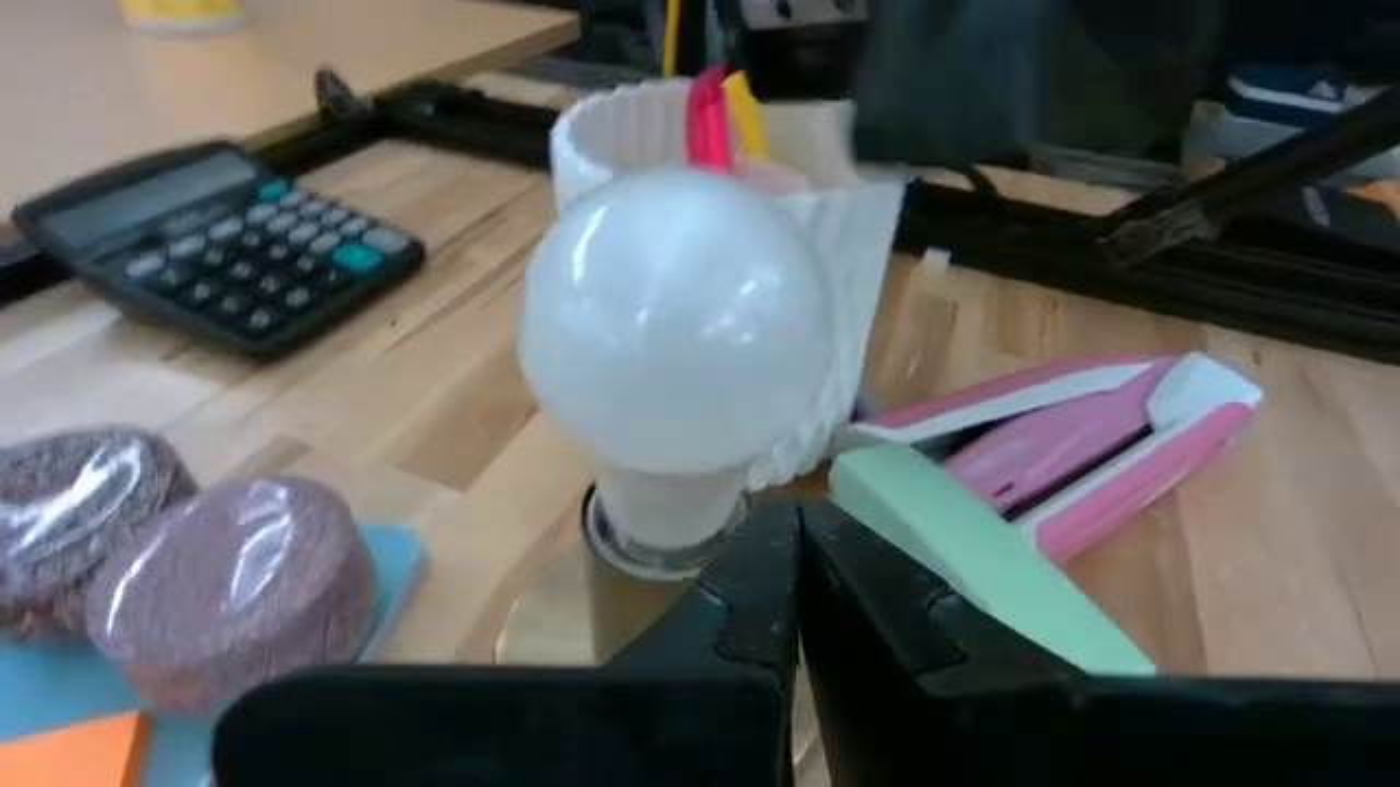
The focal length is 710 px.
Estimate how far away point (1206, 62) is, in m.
0.141
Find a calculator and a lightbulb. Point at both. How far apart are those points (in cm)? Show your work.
Calculator: at (206, 243), depth ≈ 34.7 cm
Lightbulb: at (679, 313), depth ≈ 11.0 cm
Gap in the image plane ≈ 25.1 cm
Depth gap = 34.7 - 11.0 = 23.7 cm
Total distance = √(gap in the image plane² + depth gap²) = √(25.1² + 23.7²) = 34.5 cm
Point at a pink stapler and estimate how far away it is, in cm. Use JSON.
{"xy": [1072, 438], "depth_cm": 26.7}
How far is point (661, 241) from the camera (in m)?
0.114
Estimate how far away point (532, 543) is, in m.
0.251
